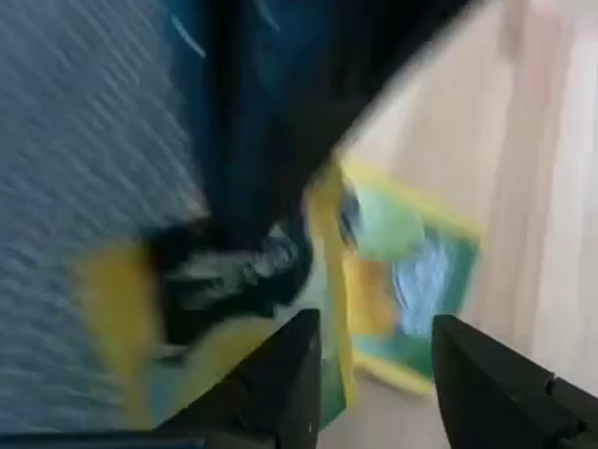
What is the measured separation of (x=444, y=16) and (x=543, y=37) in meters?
0.18

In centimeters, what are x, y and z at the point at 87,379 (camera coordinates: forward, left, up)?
(13.1, 5.5, -4.0)

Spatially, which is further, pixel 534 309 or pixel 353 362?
pixel 534 309

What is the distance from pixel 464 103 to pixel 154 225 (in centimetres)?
13.2

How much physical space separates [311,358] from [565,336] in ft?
0.43

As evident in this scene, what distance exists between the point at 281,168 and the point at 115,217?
7.6cm

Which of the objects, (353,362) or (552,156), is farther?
(552,156)

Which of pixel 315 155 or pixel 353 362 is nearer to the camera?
pixel 315 155

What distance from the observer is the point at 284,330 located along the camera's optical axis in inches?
3.72

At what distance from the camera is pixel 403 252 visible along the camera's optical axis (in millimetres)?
166

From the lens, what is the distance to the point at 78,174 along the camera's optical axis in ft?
0.49

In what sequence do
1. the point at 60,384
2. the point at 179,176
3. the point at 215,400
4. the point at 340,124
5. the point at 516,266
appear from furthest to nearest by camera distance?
the point at 516,266, the point at 179,176, the point at 60,384, the point at 340,124, the point at 215,400

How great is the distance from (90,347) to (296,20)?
105 mm

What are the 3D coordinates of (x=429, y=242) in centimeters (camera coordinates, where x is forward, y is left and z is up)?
(17.0, -4.6, -0.6)

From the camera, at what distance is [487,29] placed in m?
0.22

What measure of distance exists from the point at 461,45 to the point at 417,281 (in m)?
0.11

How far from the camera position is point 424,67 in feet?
0.66

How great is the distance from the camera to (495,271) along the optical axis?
17.5 centimetres

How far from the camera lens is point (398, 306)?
0.518ft

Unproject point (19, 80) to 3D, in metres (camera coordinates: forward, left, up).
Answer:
(0.156, 0.083, 0.043)

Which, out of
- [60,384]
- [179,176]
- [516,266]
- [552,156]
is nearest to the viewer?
[60,384]

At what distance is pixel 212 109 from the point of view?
0.08 meters

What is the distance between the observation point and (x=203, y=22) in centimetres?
7.5
